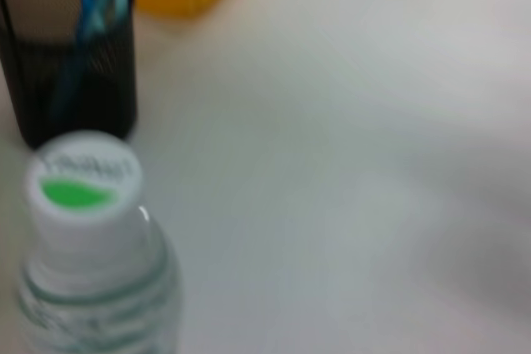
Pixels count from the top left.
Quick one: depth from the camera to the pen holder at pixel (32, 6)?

37.3 cm

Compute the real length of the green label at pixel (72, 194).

2.0 cm

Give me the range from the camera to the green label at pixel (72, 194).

16.4 cm

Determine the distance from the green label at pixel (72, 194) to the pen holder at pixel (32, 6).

24.0 cm

